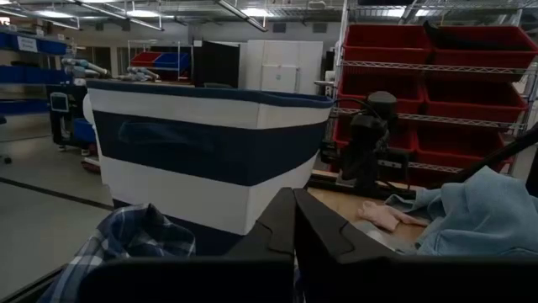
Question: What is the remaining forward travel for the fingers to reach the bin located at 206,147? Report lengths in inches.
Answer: Around 6.7 inches to go.

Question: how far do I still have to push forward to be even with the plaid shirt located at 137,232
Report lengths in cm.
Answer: 6.4 centimeters more.

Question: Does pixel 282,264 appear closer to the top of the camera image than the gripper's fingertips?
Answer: No.

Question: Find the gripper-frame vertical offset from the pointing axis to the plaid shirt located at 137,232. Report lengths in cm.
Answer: Move 6.2 centimeters down.

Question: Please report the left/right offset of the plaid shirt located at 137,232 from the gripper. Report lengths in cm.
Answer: 10.5 centimeters to the left or so.

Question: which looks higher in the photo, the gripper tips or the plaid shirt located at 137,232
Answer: The gripper tips are higher in the photo.

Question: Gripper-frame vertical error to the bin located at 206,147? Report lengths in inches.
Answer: Go 1.3 inches down.

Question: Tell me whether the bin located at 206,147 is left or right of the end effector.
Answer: My answer: left.

